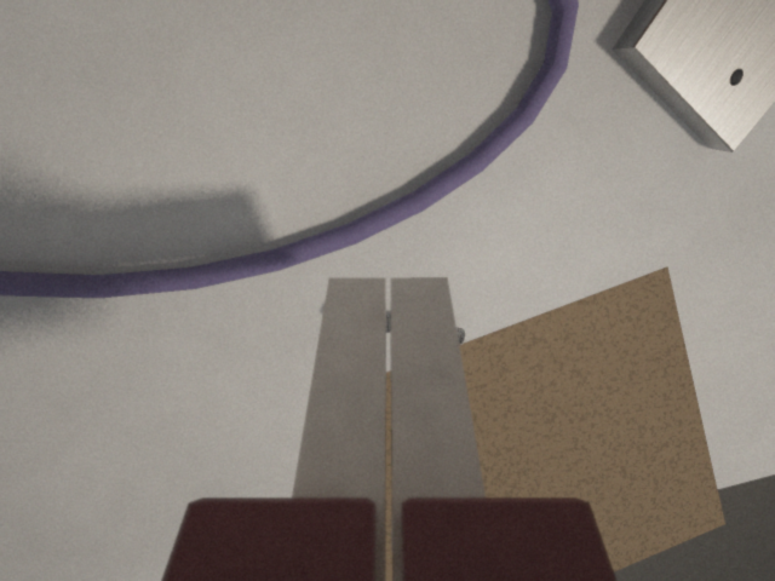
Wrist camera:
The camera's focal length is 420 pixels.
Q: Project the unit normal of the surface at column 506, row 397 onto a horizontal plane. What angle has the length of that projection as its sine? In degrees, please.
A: 20 degrees
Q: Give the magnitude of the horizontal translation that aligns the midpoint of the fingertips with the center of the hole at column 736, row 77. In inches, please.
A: 4.6 inches
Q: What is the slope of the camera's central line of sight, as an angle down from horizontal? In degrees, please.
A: 60 degrees
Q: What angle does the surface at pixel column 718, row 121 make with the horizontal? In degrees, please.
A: 0 degrees
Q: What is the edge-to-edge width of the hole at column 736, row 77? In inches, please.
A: 0.2 inches
